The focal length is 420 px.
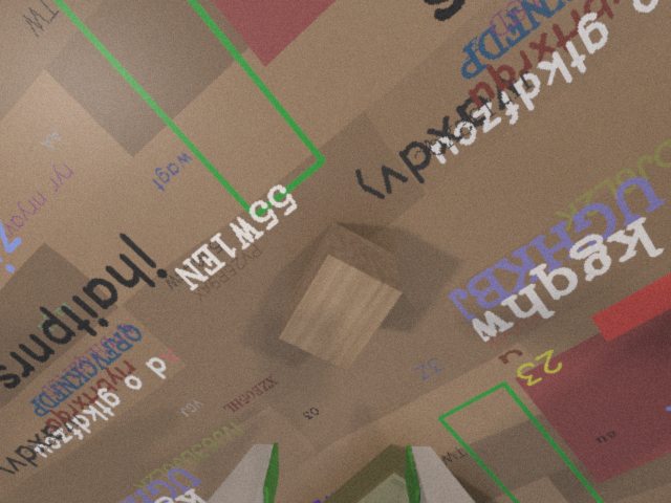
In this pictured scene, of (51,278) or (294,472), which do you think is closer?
(51,278)

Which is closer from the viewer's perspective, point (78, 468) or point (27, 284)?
point (27, 284)

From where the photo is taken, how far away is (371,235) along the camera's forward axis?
208 mm

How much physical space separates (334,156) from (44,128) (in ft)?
0.444

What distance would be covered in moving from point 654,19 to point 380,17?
109mm

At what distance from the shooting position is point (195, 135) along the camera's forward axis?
19.3cm

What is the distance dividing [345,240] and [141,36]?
12.3cm

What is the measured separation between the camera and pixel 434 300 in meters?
0.221

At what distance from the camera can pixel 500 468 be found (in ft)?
0.873

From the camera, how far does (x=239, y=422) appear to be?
26.1 cm

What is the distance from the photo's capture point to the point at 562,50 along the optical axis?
0.567 ft

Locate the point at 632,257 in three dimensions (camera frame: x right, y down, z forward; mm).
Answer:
(146, 3, 207)

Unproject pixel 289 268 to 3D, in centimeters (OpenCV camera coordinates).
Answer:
(-2.4, 0.9, 21.7)

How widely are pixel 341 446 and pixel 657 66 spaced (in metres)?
0.255

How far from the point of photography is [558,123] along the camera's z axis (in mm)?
184

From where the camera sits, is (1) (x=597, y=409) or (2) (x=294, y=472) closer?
(1) (x=597, y=409)

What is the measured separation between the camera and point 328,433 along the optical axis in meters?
0.261
